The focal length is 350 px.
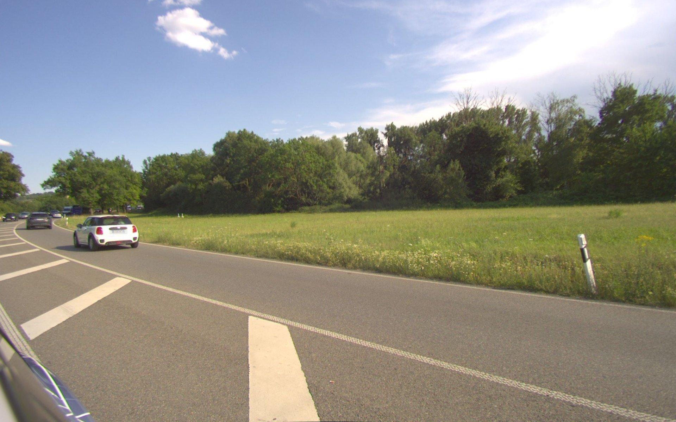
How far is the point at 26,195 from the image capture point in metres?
70.9

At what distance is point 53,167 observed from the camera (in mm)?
78477

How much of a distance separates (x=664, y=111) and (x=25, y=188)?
339 feet

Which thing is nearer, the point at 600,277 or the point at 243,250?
the point at 600,277

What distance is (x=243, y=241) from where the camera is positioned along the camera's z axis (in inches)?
570

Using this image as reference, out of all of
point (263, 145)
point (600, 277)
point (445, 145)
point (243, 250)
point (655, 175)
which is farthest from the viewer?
point (263, 145)

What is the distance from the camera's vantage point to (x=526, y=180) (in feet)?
182

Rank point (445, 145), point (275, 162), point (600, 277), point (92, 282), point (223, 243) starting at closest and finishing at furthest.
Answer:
1. point (600, 277)
2. point (92, 282)
3. point (223, 243)
4. point (445, 145)
5. point (275, 162)

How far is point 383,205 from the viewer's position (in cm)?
5281

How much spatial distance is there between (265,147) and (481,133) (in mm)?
41161

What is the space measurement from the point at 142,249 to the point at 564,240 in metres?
14.8

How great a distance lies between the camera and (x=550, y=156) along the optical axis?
44.2m

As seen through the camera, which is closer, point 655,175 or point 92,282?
point 92,282

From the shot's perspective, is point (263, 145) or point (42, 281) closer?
point (42, 281)

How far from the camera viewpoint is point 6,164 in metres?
67.0

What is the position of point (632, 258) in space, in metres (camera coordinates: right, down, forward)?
(5.93, 0.94, 6.96)

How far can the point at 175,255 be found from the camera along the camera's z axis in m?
12.5

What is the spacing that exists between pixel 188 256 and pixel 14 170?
81711 millimetres

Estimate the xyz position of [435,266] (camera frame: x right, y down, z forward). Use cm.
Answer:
(240, 127, 817)

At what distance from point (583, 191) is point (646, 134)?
7315 mm

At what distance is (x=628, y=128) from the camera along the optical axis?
36955 millimetres

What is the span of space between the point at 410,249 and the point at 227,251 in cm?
702

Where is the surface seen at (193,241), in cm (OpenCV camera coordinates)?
(-672, 149, 1697)
